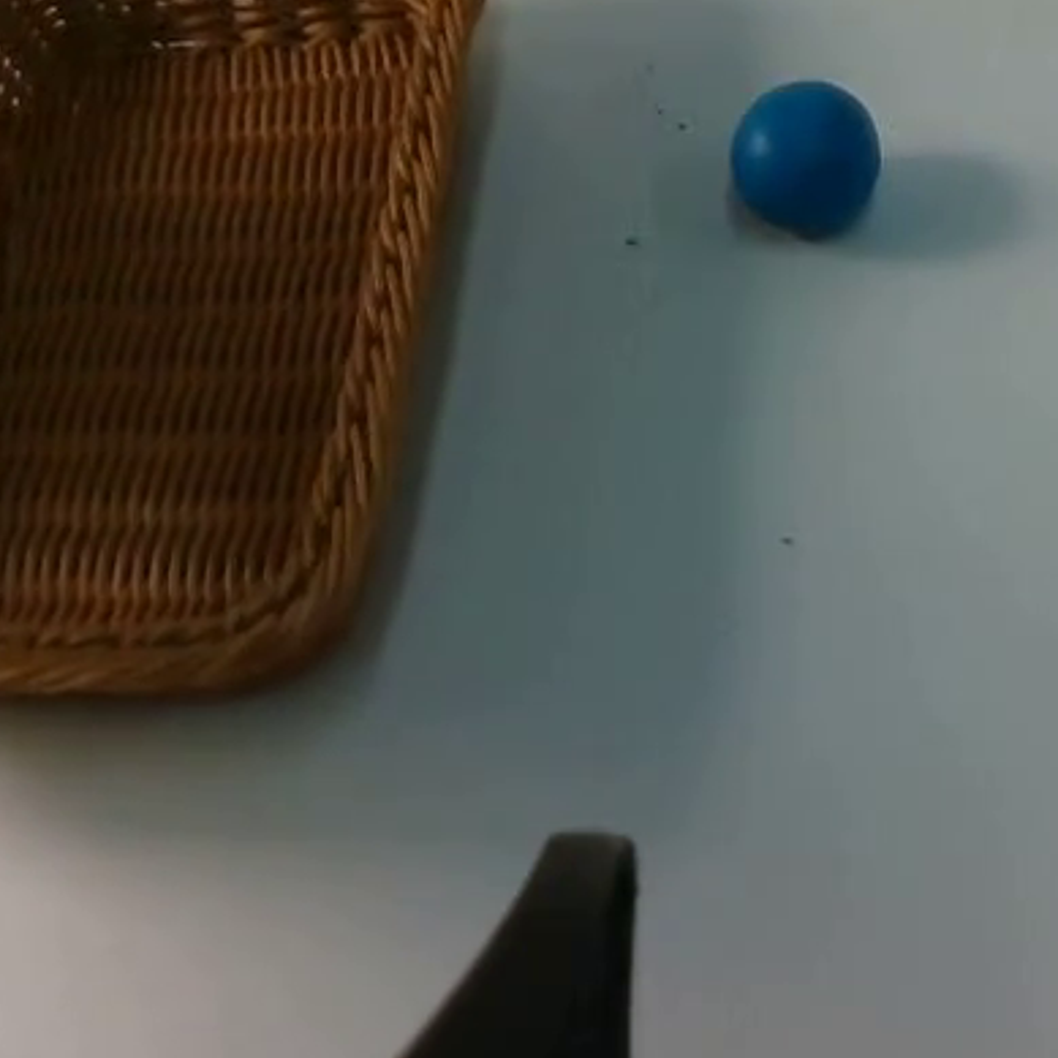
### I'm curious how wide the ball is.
42 millimetres

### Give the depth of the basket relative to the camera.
467 millimetres

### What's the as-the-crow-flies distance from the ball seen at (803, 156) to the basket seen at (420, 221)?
109 millimetres

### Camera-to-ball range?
468 millimetres

